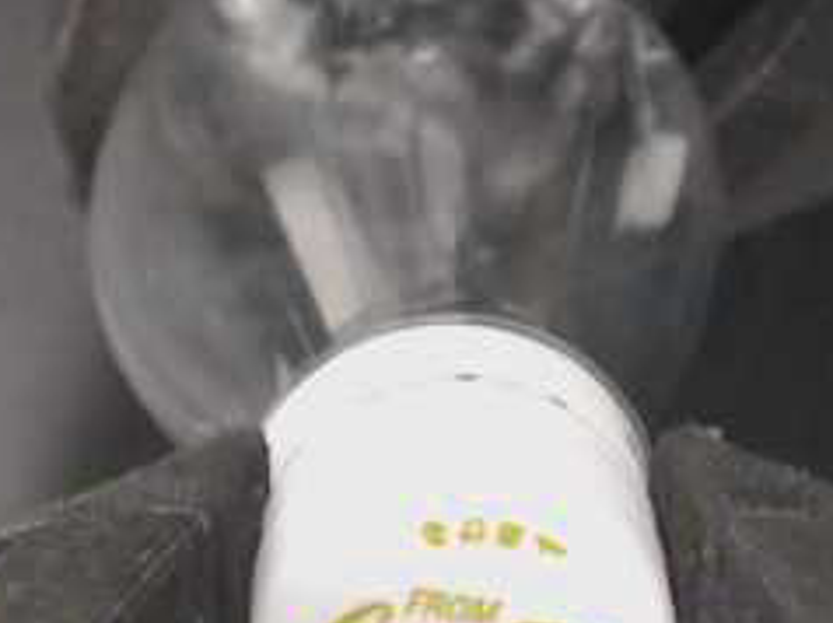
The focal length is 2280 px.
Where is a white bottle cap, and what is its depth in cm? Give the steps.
Position in the image: (460, 582)
Opposite edges: (257, 584), (666, 584)
Apparent span = 666 - 257 = 409 px
True span ≈ 3.0 cm
Depth = focal length · true span / apparent span = 2280 · 3.0 / 409 = 16.7 cm
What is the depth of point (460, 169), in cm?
19.6
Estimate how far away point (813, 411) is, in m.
0.357
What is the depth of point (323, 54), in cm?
20.1
